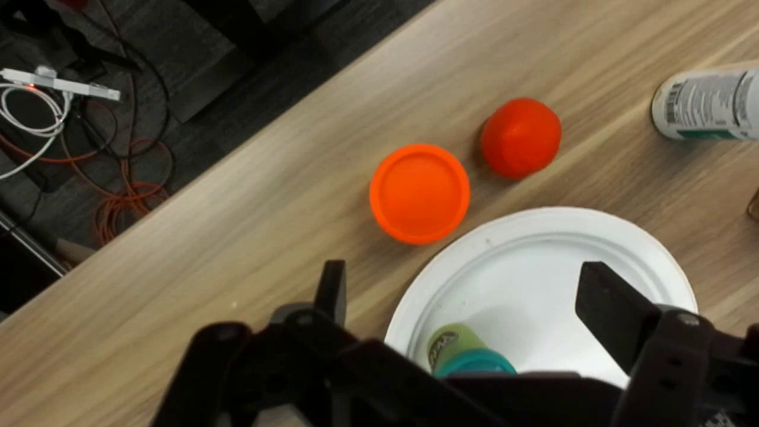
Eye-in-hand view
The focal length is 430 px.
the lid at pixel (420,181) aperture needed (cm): 5.1
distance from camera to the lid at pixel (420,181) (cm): 22.2
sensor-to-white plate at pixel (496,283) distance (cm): 29.3
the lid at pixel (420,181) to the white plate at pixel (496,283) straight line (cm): 11.1
